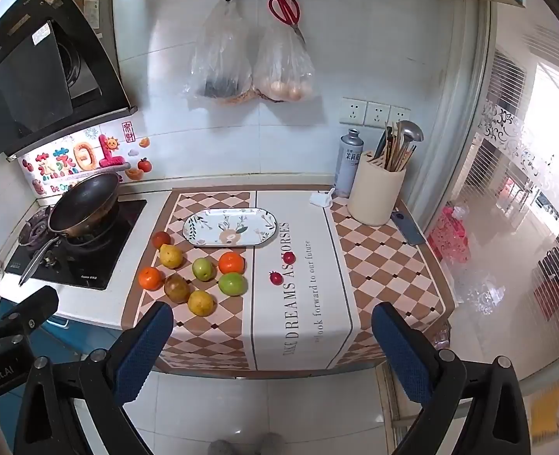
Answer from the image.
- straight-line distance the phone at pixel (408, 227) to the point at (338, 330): 0.448 metres.
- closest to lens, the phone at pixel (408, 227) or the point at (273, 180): The phone at pixel (408, 227).
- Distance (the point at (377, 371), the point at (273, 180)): 1.120 metres.
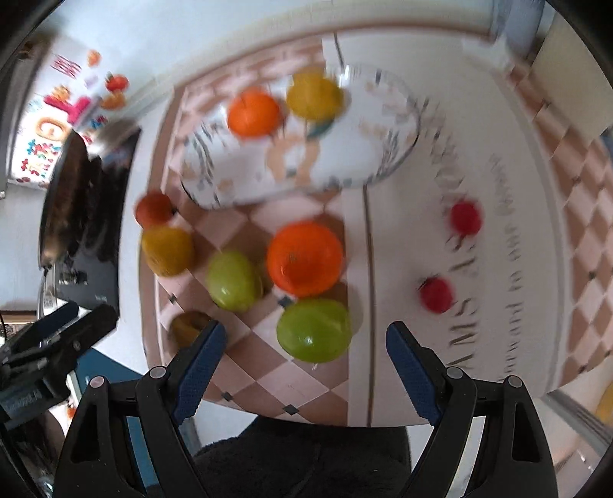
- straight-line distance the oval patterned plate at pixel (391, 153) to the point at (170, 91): 0.469 metres.
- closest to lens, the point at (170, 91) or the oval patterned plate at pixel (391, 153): The oval patterned plate at pixel (391, 153).
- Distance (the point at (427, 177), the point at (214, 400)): 0.351 metres.
